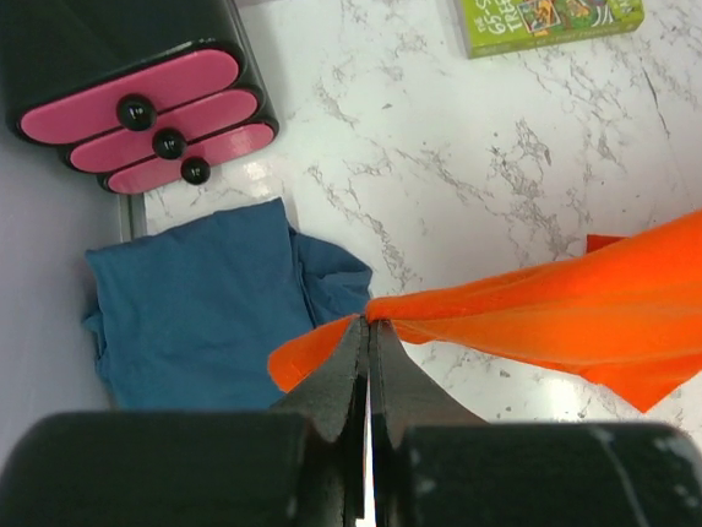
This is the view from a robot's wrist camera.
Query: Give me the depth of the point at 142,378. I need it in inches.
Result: 18.9 in
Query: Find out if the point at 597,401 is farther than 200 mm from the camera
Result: yep
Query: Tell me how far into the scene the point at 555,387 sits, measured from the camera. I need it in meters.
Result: 0.464 m
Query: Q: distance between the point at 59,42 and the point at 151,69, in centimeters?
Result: 8.0 cm
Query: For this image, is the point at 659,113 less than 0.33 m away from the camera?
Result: nope
